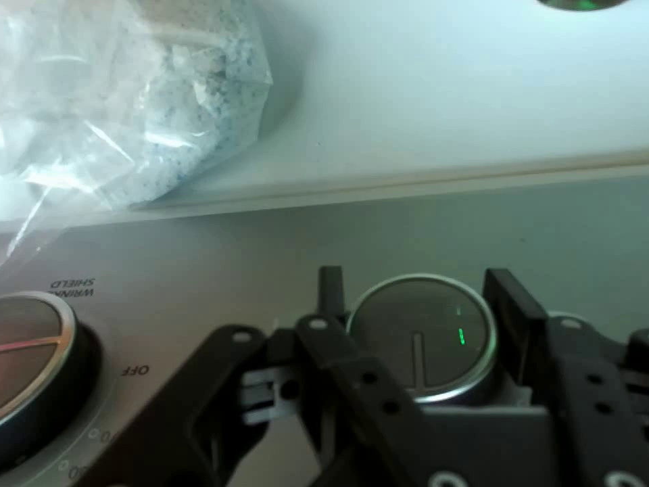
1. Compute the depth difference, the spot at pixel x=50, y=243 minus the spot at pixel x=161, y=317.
Depth-wise, the spot at pixel x=50, y=243 exceeds the spot at pixel x=161, y=317 by 5.5 cm.
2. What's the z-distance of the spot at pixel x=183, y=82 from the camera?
Measured from the camera, the spot at pixel x=183, y=82 is 23.5 cm away.
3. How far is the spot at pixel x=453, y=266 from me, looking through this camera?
The camera depth at the spot at pixel x=453, y=266 is 19.8 cm.
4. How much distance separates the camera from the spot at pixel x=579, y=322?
The depth of the spot at pixel x=579, y=322 is 12.9 cm.
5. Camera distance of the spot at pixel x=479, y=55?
The camera is separated from the spot at pixel x=479, y=55 by 24.6 cm.
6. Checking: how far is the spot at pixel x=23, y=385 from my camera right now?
The distance between the lens and the spot at pixel x=23, y=385 is 16.0 cm.
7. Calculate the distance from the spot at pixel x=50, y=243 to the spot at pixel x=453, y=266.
A straight line from the spot at pixel x=50, y=243 to the spot at pixel x=453, y=266 would be 20.3 cm long.
